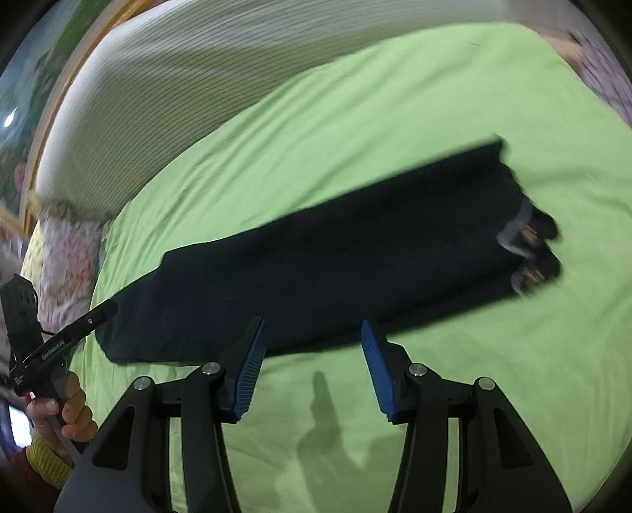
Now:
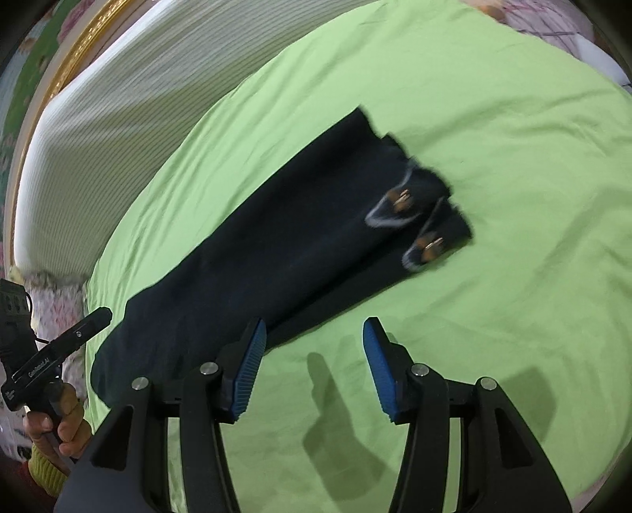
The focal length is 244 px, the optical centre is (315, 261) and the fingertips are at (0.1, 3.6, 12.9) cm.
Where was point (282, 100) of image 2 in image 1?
[387, 92]
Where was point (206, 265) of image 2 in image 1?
[294, 237]
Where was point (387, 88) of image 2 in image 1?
[494, 119]
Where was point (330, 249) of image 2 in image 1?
[455, 257]
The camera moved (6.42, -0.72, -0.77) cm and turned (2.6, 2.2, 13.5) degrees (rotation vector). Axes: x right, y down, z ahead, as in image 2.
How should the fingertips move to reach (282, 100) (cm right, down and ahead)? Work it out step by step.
In image 1: (387, 92)
Lens distortion: too large to triangulate
Estimated depth ≈ 22.8 cm
Right of the camera ≈ -3.8 cm
Down from the camera ≈ -18.2 cm
Offset = (right, down, depth) − fingertips = (-3.8, -18.2, 22.8) − (0.1, 3.6, 12.9) = (-3.9, -21.8, 9.9) cm
Would closing now pinch that exact spot? no
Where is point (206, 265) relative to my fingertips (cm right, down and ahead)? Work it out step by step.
In image 1: (294, 237)
Lens distortion: too large to triangulate
Estimated depth ≈ 20.1 cm
Right of the camera ≈ -9.7 cm
Down from the camera ≈ 0.3 cm
Offset = (right, down, depth) − fingertips = (-9.7, 0.3, 20.1) − (0.1, 3.6, 12.9) = (-9.8, -3.3, 7.2) cm
Would closing now pinch that exact spot? no
